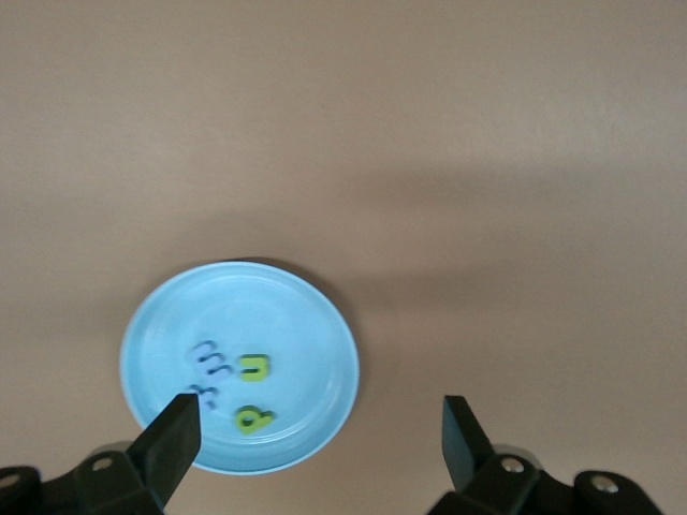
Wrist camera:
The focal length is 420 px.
| the green p-like letter span across | 29 mm. |
| distance camera to the green p-like letter | 388 mm. |
